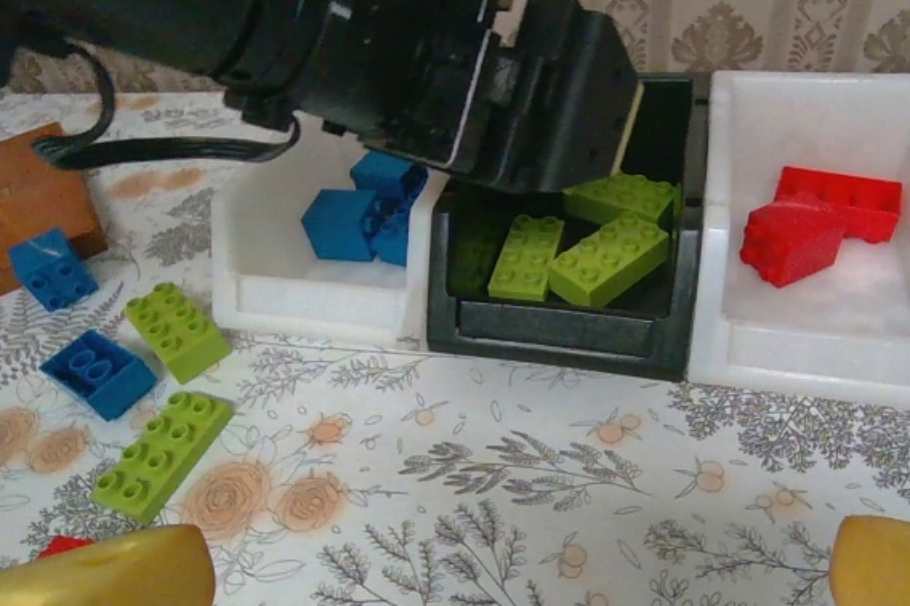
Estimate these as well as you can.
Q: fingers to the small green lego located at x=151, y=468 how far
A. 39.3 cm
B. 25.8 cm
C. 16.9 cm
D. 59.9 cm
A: B
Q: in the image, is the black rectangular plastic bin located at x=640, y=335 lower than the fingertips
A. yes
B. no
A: B
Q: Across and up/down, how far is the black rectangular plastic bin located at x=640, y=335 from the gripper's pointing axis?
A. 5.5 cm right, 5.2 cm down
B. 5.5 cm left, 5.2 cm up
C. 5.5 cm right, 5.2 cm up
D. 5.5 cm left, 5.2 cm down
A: A
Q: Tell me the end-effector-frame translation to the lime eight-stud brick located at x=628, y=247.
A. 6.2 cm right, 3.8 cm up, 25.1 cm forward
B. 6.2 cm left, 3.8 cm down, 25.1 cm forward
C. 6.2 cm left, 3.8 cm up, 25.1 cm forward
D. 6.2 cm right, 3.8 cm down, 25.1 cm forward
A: D
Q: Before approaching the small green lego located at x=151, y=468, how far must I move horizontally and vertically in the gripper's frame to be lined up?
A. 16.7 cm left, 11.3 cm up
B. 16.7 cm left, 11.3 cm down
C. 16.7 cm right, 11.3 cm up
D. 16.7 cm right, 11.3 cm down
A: B
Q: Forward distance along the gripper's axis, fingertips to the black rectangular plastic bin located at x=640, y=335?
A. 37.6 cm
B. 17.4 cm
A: B
